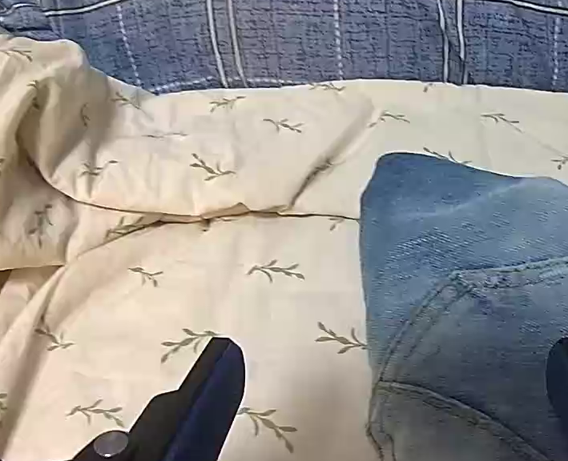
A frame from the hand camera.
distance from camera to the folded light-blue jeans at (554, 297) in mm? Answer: From where the picture was taken, the folded light-blue jeans at (554, 297) is about 133 mm away.
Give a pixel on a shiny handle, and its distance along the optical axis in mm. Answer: I can't answer that: there isn't a shiny handle in the photo.
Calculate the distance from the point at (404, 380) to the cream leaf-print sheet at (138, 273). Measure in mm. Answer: As the crow flies, the point at (404, 380) to the cream leaf-print sheet at (138, 273) is 149 mm.
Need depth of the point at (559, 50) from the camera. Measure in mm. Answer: The camera is separated from the point at (559, 50) by 267 mm.
